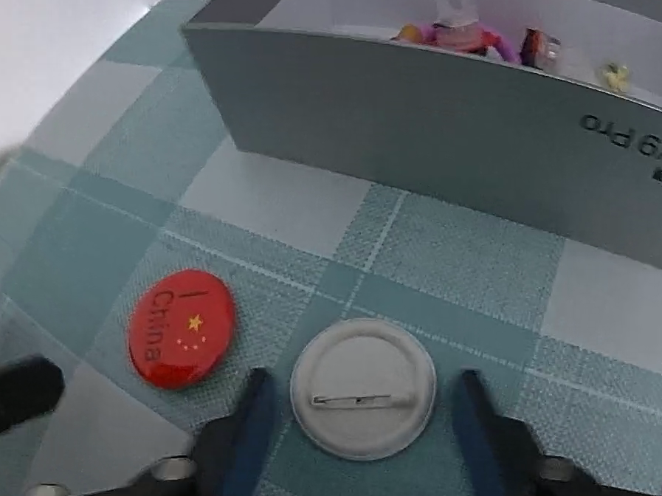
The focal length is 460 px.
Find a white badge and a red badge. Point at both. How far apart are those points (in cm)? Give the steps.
White badge: at (364, 389), depth ≈ 12.8 cm
Red badge: at (181, 328), depth ≈ 13.8 cm
Difference across the image ≈ 6.1 cm
Depth difference = 13.8 - 12.8 = 1.0 cm
Distance = sqrt(difference across the image^2 + depth difference^2) = sqrt(6.1^2 + 1.0^2) = 6.2 cm
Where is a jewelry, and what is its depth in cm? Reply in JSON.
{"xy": [458, 35], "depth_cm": 15.8}
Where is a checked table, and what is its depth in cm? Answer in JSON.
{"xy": [635, 282], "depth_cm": 13.4}
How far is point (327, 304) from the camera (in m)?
0.145
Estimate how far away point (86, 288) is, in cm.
15.8
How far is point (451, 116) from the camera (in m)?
0.120
